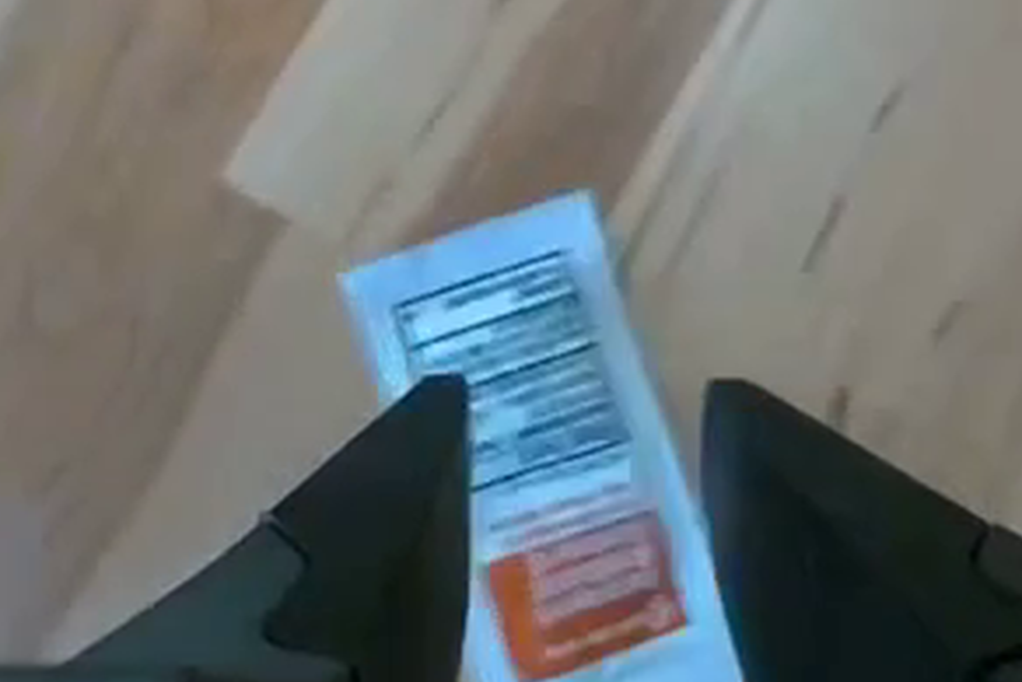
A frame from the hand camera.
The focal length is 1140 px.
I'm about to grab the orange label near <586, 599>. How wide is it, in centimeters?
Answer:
Roughly 1.4cm
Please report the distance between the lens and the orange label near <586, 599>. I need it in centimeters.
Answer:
Roughly 13.2cm
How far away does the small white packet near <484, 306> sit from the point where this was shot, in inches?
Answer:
Roughly 5.3in
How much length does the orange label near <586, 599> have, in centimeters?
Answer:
Roughly 2.1cm
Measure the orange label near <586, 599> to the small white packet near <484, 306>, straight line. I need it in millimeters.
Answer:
Roughly 36mm
